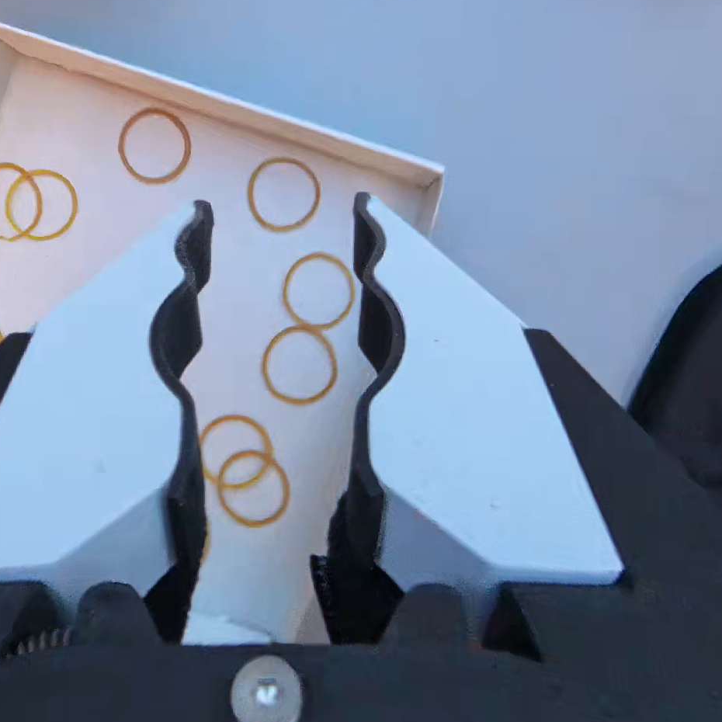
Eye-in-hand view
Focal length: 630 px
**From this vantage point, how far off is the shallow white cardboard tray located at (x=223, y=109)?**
0.202 m

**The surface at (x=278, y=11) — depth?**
0.217 m

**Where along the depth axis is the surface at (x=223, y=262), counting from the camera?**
0.230 m

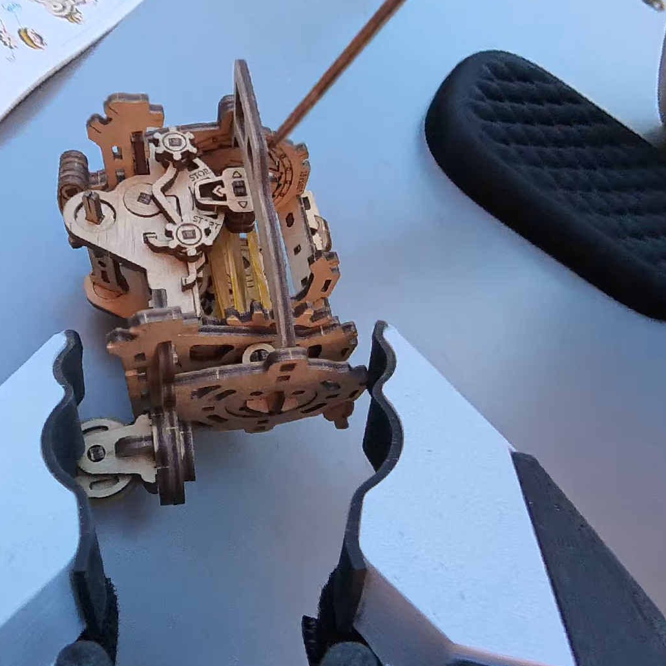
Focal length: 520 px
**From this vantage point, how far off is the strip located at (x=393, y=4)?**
0.134 m

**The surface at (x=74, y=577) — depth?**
0.062 m

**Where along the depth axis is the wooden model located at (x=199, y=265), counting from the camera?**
0.127 m

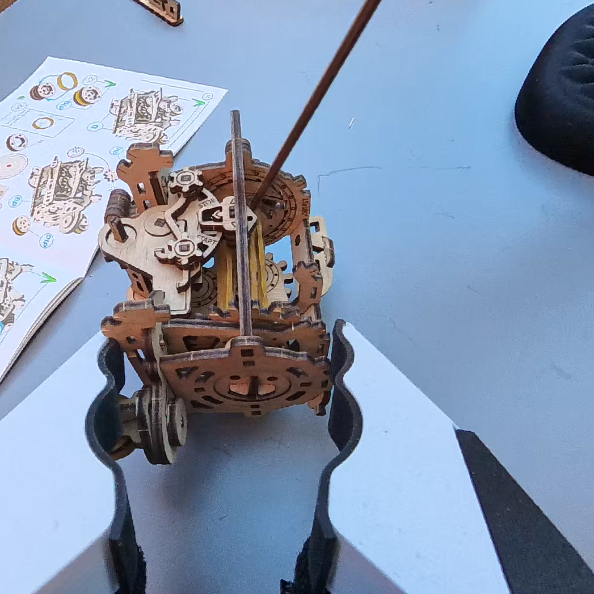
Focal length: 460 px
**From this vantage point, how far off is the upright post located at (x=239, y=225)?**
0.139 m

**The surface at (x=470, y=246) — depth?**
0.221 m

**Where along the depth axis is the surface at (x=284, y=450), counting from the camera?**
0.164 m

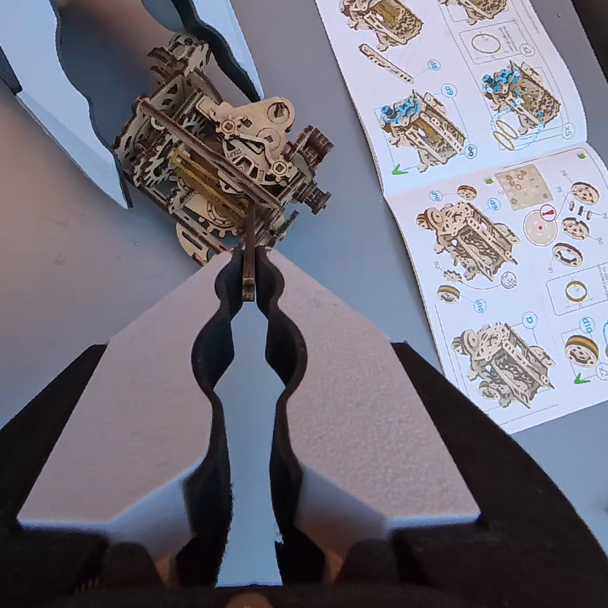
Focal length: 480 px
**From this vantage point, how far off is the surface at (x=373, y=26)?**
0.301 m

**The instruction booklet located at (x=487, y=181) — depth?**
0.300 m

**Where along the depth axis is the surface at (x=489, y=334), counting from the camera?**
0.288 m

